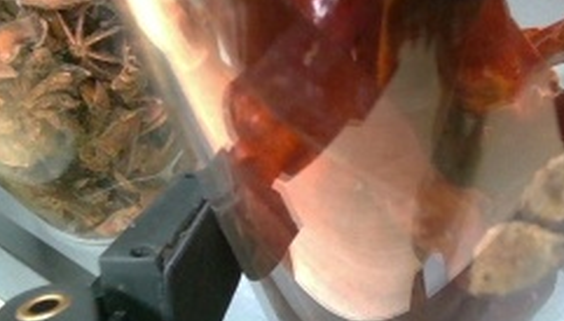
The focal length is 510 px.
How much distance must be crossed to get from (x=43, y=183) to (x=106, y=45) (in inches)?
1.81

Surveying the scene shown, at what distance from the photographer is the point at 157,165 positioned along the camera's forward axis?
15.3cm

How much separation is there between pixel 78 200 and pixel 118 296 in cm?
9.0

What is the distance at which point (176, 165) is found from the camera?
15.9 cm

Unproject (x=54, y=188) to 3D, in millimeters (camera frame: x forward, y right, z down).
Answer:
(149, -60, 8)

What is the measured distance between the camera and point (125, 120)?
0.14m

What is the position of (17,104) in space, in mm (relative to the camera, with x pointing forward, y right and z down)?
(123, -58, -13)

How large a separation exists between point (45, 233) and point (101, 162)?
4.7 cm

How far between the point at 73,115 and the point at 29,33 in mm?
21

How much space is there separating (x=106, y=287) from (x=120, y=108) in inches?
2.77

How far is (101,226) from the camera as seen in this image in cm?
16.6

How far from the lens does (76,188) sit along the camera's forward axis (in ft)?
0.49

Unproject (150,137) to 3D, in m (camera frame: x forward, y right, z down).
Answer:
(0.145, -0.035, -0.006)

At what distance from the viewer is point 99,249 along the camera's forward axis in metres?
0.17

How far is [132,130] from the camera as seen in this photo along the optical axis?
140 millimetres

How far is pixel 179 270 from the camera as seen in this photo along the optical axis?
2.92 inches

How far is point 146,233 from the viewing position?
78 mm
